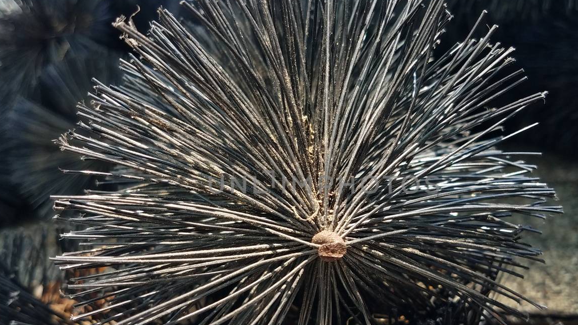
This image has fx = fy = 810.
**Estimate the camera's range to the black bristle brush at pixel (296,176). Answer in centimetres. Round it. Leave out the unit.**
18

